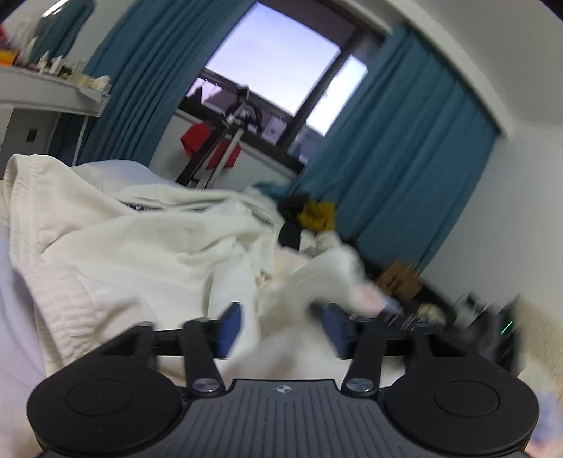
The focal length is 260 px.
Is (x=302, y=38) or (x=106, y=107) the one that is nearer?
(x=106, y=107)

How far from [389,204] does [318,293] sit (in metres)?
1.859

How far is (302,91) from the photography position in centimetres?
179.2

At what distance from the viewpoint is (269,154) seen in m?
1.812

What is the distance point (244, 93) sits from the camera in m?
1.292

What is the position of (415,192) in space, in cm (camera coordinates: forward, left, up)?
(195.1, -108.3, 43.5)

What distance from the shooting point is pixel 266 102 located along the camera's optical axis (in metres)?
1.793

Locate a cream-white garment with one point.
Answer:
(134,247)

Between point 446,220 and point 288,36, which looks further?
point 446,220

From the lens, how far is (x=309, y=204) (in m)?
1.587

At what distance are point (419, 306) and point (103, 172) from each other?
142.3 centimetres

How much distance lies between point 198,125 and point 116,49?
102.7 cm

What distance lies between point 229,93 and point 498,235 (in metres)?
2.380

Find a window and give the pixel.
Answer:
(282, 67)

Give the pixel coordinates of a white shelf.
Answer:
(49,92)

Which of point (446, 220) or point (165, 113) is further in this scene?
point (446, 220)

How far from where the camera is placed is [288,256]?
0.756 m

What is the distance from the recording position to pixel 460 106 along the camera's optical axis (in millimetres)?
1713

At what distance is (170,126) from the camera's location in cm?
159.2

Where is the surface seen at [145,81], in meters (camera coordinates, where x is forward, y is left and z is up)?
(1.377, 0.959, 1.141)
